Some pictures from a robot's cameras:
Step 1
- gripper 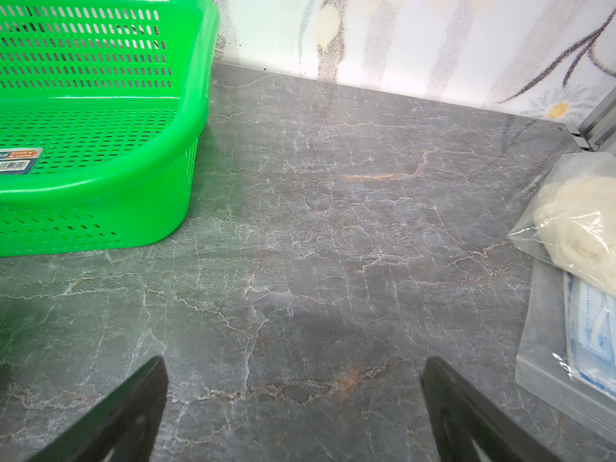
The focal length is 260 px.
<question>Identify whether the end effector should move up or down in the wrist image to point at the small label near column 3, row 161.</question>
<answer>up</answer>
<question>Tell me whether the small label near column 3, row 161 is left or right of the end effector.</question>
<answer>left</answer>
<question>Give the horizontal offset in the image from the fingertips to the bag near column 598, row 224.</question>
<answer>21.4 centimeters right</answer>
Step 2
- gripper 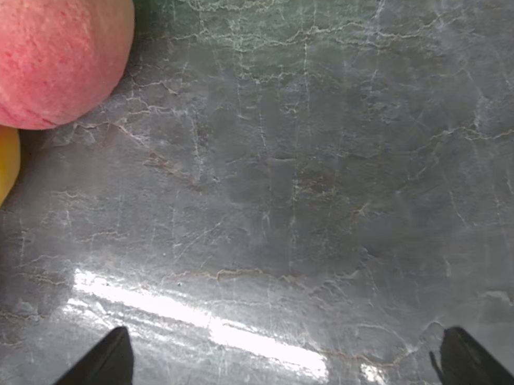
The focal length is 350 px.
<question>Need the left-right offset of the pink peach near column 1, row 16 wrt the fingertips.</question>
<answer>8.6 centimeters left</answer>
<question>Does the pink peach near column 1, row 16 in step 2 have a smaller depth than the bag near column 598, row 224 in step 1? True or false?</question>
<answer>true</answer>
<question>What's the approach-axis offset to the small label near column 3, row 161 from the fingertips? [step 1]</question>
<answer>18.3 centimeters</answer>
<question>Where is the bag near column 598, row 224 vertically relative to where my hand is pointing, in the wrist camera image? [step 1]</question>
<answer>0.7 centimeters up</answer>
